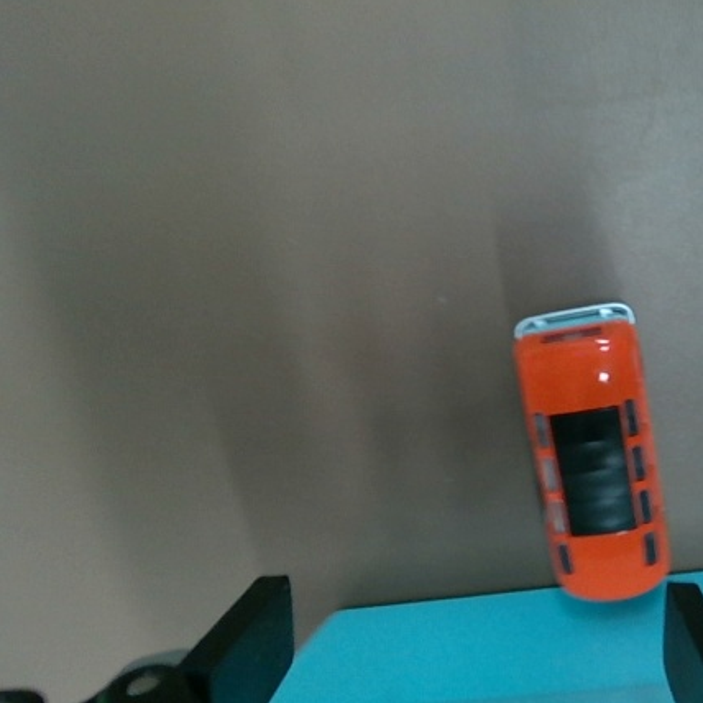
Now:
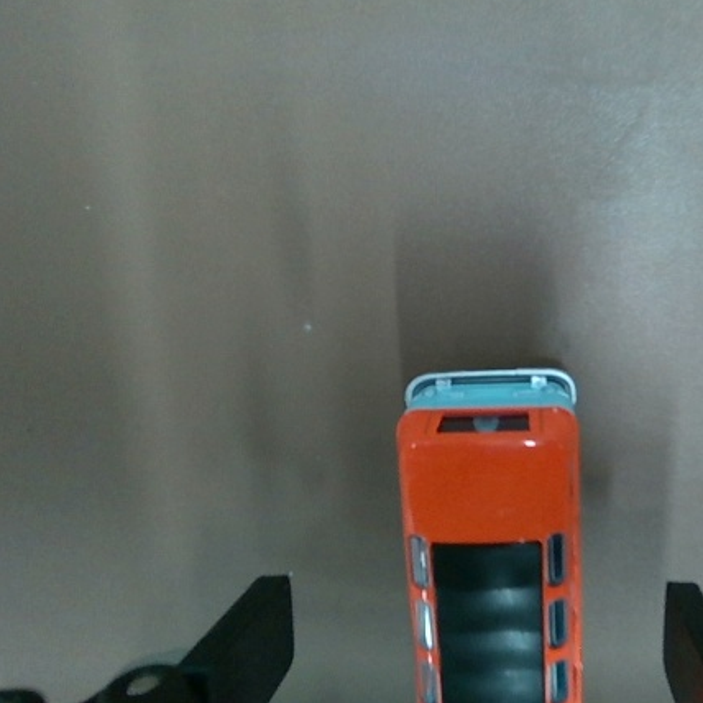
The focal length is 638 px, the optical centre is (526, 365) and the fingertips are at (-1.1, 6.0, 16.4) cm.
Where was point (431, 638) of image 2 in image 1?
[556, 482]
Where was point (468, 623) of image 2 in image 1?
[579, 467]
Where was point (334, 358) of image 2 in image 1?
[461, 319]
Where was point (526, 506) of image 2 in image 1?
[605, 383]
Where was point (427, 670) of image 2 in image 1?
[556, 507]
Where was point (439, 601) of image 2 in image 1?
[558, 454]
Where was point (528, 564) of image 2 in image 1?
[611, 422]
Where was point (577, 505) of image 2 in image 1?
[642, 384]
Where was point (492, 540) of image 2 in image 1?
[585, 408]
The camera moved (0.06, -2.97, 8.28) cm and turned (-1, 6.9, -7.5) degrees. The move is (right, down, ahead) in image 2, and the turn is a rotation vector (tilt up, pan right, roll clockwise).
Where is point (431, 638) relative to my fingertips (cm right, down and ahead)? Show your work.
Same point in image 1: (556, 482)
Lens distortion: small
With the camera's turn undone = (556, 482) rotated by (1, -6.9, 7.5) degrees = (464, 469)
Disparity in y = 469 - 638 = -169 px
Pixels from centre = 469 - 365 = 104 px
Depth = (focal length * move down - pixels from centre * move ahead) / disparity = (638 * (-2.97) - 104 * 8.28) / (-169) = (-1894.86 - 861.12) / (-169) = -2755.98 / (-169) = 16.3 cm
Right of the camera = (x - centre x) * depth / focal length = (431 - 526) * 16.3 / 638 = -2.4 cm
Down from the camera = (y - centre y) * depth / focal length = (638 - 365) * 16.3 / 638 = 7.0 cm
Offset = (right, down, depth) - fingertips = (-2.4, 7.0, 16.3) - (-1.1, 6.0, 16.4) = (-1.3, 1.0, -0.1) cm
Between the fingers? maybe
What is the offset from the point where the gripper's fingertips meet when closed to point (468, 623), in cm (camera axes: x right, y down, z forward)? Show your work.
Same point in image 1: (579, 467)
Lens distortion: small
With the camera's turn undone = (579, 467) rotated by (1, -6.9, 7.5) degrees = (489, 456)
Disparity in y = 456 - 623 = -167 px
Pixels from centre = 456 - 365 = 91 px
Depth = (focal length * move down - pixels from centre * move ahead) / disparity = (638 * (-2.97) - 91 * 8.28) / (-167) = (-1894.86 - 753.48) / (-167) = -2648.34 / (-167) = 15.9 cm
Right of the camera = (x - centre x) * depth / focal length = (468 - 526) * 15.9 / 638 = -1.4 cm
Down from the camera = (y - centre y) * depth / focal length = (623 - 365) * 15.9 / 638 = 6.4 cm
Offset = (right, down, depth) - fingertips = (-1.4, 6.4, 15.9) - (-1.1, 6.0, 16.4) = (-0.3, 0.4, -0.5) cm
Between the fingers? yes
